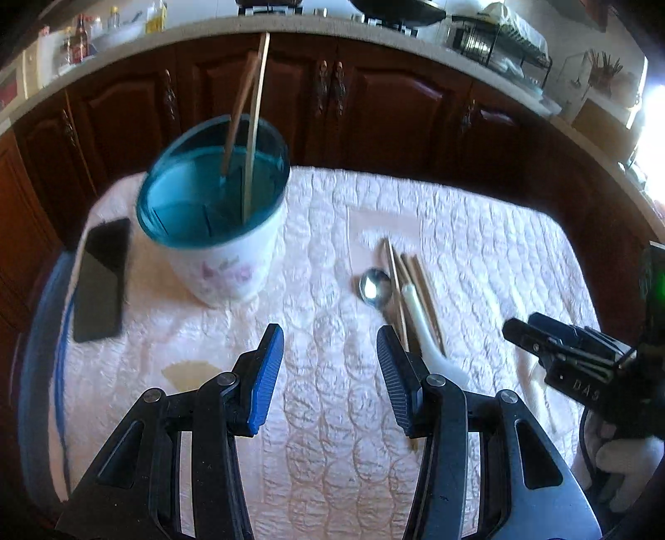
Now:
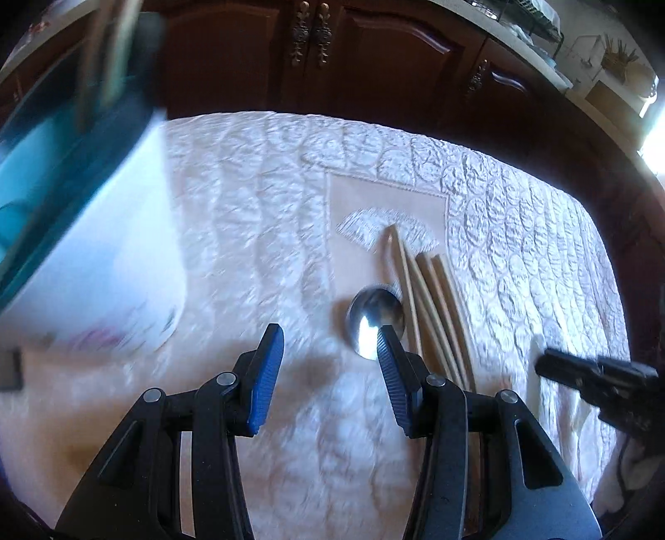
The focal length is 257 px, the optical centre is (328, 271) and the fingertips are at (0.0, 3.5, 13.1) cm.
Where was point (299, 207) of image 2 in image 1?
[332, 227]
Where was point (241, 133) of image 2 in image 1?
[298, 182]
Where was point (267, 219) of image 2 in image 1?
[313, 233]
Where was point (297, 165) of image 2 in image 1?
[331, 203]
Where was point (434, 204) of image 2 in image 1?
[412, 225]
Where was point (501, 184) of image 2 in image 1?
[463, 208]
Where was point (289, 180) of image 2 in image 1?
[326, 211]
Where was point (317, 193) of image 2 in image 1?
[342, 219]
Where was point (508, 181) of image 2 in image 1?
[469, 206]
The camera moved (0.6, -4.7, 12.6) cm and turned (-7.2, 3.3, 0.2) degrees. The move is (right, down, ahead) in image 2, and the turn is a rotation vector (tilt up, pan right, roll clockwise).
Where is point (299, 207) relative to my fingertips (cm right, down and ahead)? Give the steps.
In image 1: (332, 227)
Lens distortion: small
Without the rotation = (332, 227) rotated by (7.2, -3.3, -0.2) degrees = (317, 193)
Parallax in x = 317 - 299 = 18 px
Pixels from centre = 317 - 328 = -11 px
Depth = (focal length * move right - pixels from centre * move ahead) / parallax = (257 * 0.6 - (-11) * 12.6) / 18 = (154.2 - (-138.6)) / 18 = 292.8 / 18 = 16.3 cm
Right of the camera ≈ -1.9 cm
Down from the camera ≈ -4.2 cm
Offset = (right, down, depth) - fingertips = (-1.9, -4.2, 16.3) - (0.0, 3.5, 13.1) = (-1.9, -7.7, 3.2) cm
If I closed now, would that point be between the fingertips? no
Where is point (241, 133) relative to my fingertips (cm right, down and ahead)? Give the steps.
In image 1: (298, 182)
Lens distortion: too large to triangulate
Estimated depth ≈ 15.2 cm
Right of the camera ≈ -6.1 cm
Down from the camera ≈ -9.6 cm
Offset = (right, down, depth) - fingertips = (-6.1, -9.6, 15.2) - (0.0, 3.5, 13.1) = (-6.1, -13.1, 2.1) cm
If I closed now, would that point be between the fingertips? no
